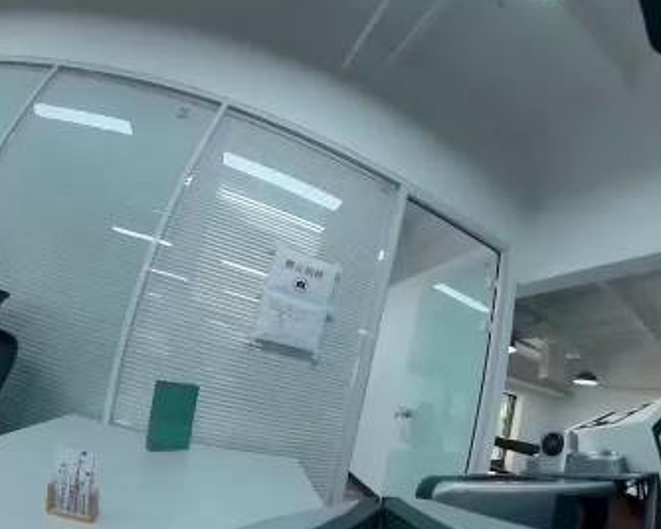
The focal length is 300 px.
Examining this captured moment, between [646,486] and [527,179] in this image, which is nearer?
[646,486]

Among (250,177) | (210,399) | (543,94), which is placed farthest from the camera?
(543,94)

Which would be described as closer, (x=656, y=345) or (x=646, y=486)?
(x=646, y=486)

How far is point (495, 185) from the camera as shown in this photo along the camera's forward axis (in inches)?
89.84

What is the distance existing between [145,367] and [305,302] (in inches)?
31.05

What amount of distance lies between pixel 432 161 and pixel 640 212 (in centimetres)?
145.8

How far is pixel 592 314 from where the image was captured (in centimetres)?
355.0

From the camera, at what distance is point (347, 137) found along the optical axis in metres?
1.91

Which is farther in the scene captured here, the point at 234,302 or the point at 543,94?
the point at 543,94

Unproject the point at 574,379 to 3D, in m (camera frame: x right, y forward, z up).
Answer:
(4.226, 3.842, -1.772)

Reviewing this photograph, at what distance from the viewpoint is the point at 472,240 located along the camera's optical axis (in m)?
2.09

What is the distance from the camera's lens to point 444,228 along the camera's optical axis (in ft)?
6.65

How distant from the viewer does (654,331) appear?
3.00 metres

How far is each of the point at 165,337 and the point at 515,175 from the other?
2.87 metres

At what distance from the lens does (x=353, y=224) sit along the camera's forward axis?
1729 mm

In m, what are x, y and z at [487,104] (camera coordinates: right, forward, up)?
(1.220, 2.267, 1.406)

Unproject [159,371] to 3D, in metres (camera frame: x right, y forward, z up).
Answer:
(-0.760, 1.191, -0.420)

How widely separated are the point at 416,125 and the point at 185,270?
1.82 metres

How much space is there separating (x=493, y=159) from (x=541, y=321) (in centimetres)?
311.7

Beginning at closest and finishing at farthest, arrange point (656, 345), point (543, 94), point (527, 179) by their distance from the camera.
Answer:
point (543, 94)
point (527, 179)
point (656, 345)

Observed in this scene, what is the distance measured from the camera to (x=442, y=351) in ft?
5.63

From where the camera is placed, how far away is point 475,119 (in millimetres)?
2400

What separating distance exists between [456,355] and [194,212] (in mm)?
1698
